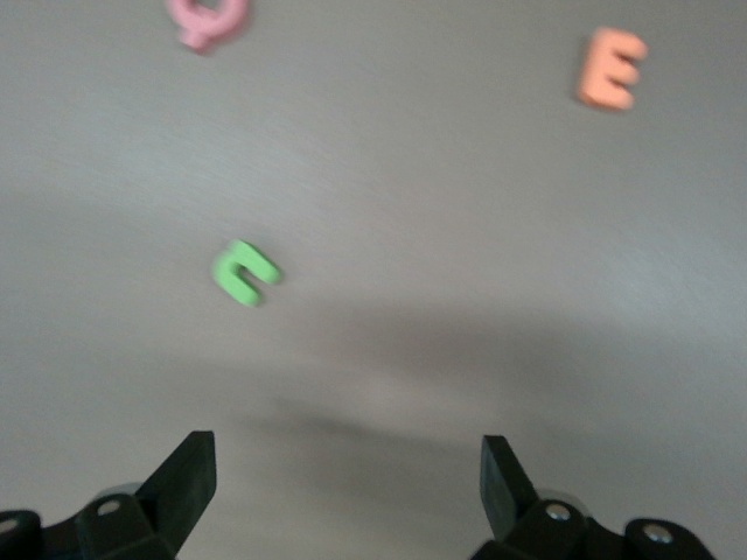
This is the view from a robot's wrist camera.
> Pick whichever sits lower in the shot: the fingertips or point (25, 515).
point (25, 515)
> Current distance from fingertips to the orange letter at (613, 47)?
21 centimeters
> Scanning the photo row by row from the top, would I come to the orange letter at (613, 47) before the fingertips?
yes
